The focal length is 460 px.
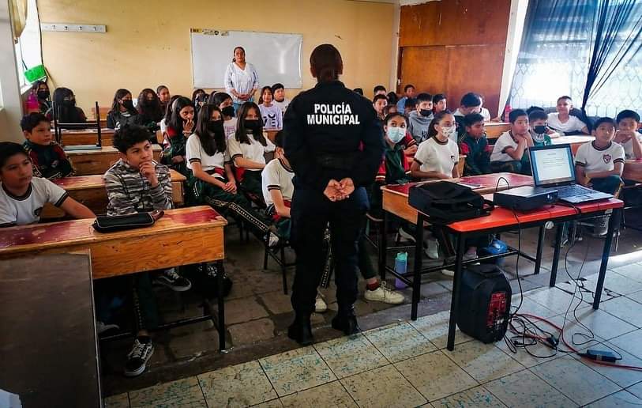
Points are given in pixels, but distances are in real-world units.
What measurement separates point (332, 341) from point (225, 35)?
7068 millimetres

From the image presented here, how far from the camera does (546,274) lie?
346cm

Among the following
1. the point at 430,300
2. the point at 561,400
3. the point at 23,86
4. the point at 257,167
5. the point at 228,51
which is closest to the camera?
the point at 561,400

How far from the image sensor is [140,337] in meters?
2.37

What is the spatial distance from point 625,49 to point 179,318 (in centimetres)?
623

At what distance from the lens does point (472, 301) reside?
249 cm

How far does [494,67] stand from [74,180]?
6470mm

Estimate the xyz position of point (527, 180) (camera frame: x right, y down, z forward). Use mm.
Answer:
(1507, -170, 3396)

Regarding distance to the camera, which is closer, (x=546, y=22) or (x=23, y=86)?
(x=23, y=86)

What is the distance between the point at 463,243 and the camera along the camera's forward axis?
2344 mm

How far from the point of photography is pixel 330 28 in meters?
9.13

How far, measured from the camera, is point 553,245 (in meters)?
4.06

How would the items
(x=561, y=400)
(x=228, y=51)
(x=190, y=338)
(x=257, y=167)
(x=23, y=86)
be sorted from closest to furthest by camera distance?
(x=561, y=400)
(x=190, y=338)
(x=257, y=167)
(x=23, y=86)
(x=228, y=51)

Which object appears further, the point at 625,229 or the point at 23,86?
the point at 23,86

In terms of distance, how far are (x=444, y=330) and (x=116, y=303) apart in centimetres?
179

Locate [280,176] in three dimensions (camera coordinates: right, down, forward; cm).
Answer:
(-28, -19, 320)

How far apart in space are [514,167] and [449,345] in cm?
258

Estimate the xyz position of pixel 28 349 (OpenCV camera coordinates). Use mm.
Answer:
(-863, 427, 1369)

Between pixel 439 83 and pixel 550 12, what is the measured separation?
219cm

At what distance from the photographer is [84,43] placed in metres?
7.34

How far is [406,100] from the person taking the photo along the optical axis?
299 inches

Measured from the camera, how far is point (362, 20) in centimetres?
940
